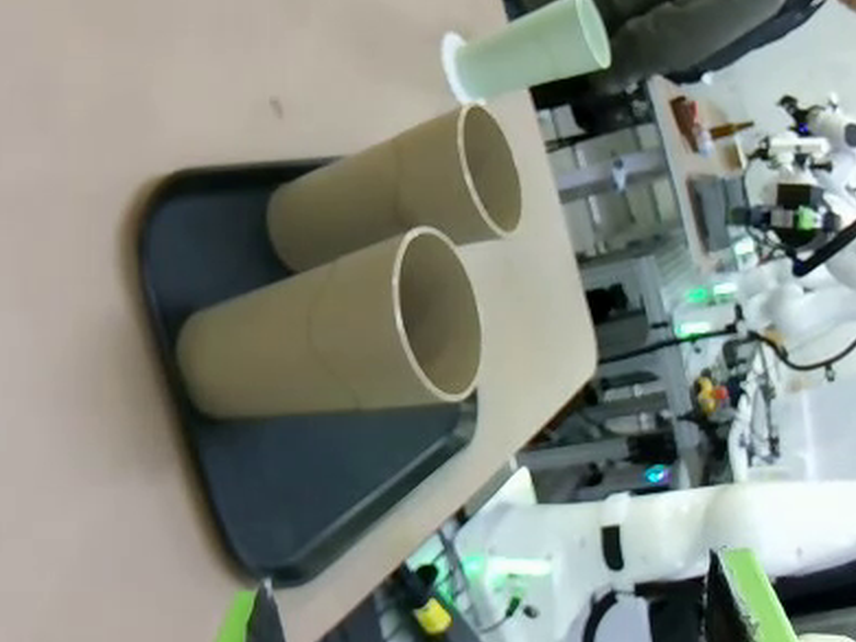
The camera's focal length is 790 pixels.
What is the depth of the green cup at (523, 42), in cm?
80.2
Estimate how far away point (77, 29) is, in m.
0.397
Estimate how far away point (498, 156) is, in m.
0.442
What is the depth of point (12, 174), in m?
0.351
